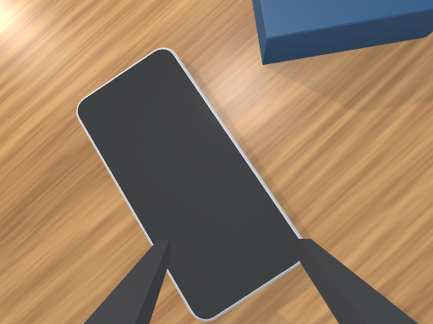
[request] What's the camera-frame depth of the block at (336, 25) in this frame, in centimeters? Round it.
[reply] 13 cm
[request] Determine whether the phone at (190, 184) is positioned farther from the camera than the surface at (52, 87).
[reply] no
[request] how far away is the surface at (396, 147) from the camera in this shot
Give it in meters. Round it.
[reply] 0.15 m
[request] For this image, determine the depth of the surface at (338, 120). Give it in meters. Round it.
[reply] 0.16 m
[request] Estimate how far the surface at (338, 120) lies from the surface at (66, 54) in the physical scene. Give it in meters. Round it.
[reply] 0.19 m
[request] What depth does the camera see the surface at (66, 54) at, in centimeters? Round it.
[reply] 18 cm
